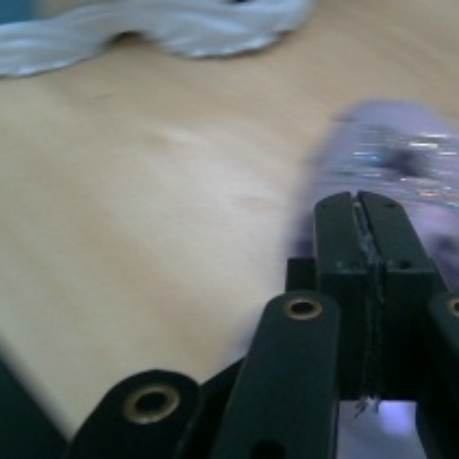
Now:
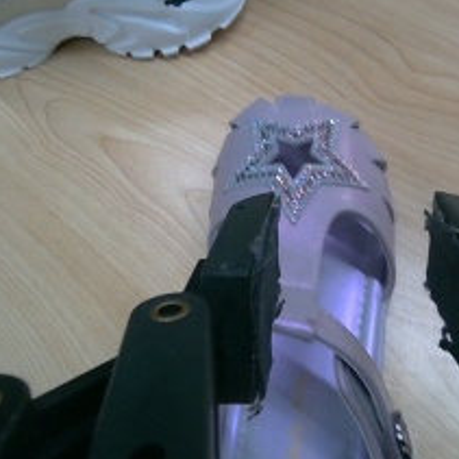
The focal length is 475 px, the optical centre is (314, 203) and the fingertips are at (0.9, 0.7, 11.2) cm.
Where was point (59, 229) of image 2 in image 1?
[110, 230]
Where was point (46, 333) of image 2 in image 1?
[93, 343]
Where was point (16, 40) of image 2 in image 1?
[72, 31]
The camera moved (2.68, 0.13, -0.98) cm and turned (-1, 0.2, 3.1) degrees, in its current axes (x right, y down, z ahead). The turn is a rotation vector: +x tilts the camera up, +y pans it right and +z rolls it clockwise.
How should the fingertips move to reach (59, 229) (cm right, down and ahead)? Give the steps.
Same point in image 1: (110, 230)
Lens distortion: small
Without the rotation = (110, 230) rotated by (1, -0.2, -3.1) degrees = (110, 233)
Parallax in x = 110 - 59 = 51 px
Pixels from centre = 110 - 314 = -204 px
Depth = (focal length * move right - pixels from centre * move ahead) / parallax = (475 * 2.68 - (-204) * (-0.98)) / 51 = (1273 - 199.92) / 51 = 1073.08 / 51 = 21.0 cm
Right of the camera = (x - centre x) * depth / focal length = (59 - 314) * 21.0 / 475 = -11.3 cm
Down from the camera = (y - centre y) * depth / focal length = (229 - 203) * 21.0 / 475 = 1.1 cm
Offset = (right, down, depth) - fingertips = (-11.3, 1.1, 21.0) - (0.9, 0.7, 11.2) = (-12.2, 0.4, 9.8) cm
Between the fingers? no
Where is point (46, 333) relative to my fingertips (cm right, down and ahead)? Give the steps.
Same point in image 1: (93, 343)
Lens distortion: small
Without the rotation = (93, 343) rotated by (1, -0.2, -3.1) degrees = (100, 346)
Parallax in x = 100 - 46 = 54 px
Pixels from centre = 100 - 314 = -214 px
Depth = (focal length * move right - pixels from centre * move ahead) / parallax = (475 * 2.68 - (-214) * (-0.98)) / 54 = (1273 - 209.72) / 54 = 1063.28 / 54 = 19.7 cm
Right of the camera = (x - centre x) * depth / focal length = (46 - 314) * 19.7 / 475 = -11.1 cm
Down from the camera = (y - centre y) * depth / focal length = (333 - 203) * 19.7 / 475 = 5.4 cm
Offset = (right, down, depth) - fingertips = (-11.1, 5.4, 19.7) - (0.9, 0.7, 11.2) = (-12.0, 4.7, 8.5) cm
Between the fingers? no
